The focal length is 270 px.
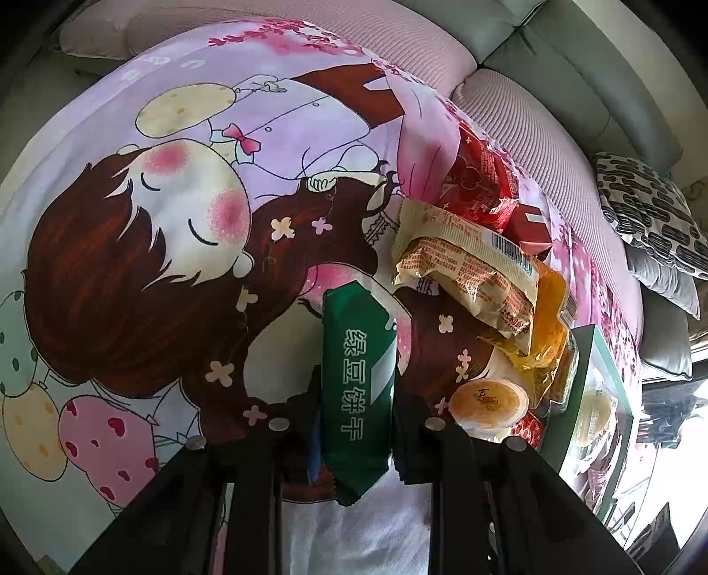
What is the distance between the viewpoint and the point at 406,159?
167 mm

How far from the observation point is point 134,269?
96 millimetres

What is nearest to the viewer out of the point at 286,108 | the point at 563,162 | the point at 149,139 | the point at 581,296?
the point at 149,139

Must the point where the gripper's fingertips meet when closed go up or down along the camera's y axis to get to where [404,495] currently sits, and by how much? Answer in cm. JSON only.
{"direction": "down", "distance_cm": 7.1}

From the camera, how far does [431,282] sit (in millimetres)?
159

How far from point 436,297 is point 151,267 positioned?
15.5 cm

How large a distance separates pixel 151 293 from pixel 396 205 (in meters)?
0.143

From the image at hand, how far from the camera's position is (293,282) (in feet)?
0.421

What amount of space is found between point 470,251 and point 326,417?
98 millimetres

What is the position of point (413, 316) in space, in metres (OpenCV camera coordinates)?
(0.034, 0.007, 0.148)

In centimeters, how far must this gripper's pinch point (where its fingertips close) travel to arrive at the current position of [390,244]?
7.6

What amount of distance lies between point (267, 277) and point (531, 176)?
0.362m

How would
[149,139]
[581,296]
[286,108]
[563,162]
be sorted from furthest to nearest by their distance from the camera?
[563,162], [581,296], [286,108], [149,139]

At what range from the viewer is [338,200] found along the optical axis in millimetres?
142

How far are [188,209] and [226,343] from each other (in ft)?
0.225

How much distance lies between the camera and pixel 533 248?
18.4 cm

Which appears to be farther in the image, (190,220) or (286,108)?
(286,108)

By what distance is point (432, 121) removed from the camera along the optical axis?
0.196m

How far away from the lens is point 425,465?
68 mm

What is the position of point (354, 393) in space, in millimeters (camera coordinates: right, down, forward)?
(1, 31, 91)

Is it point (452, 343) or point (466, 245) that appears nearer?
point (466, 245)

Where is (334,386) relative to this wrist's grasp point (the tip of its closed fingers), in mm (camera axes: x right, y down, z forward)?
(-6, -6, -39)

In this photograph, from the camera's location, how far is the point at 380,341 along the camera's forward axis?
3.77 inches

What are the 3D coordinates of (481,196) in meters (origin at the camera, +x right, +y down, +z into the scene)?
(0.082, -0.069, 0.149)

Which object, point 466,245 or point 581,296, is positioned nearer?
point 466,245

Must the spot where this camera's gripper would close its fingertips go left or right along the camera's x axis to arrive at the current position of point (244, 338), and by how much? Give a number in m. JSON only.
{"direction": "left", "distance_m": 0.049}

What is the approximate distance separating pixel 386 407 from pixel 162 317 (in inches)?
4.02
